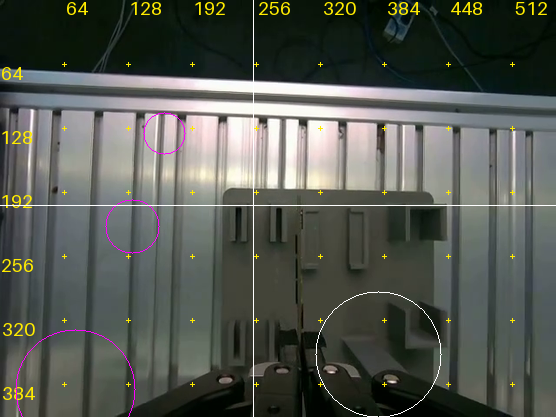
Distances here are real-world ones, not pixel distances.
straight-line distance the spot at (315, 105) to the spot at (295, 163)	6.2cm.
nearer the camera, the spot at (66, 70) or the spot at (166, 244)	The spot at (166, 244).
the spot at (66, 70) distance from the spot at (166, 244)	114.1cm.
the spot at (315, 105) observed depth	34.5cm.
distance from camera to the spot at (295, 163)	34.2cm.
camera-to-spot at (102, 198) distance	33.0cm.
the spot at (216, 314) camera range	33.1cm.
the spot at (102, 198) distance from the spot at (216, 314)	15.6cm.
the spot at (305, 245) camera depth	32.2cm.
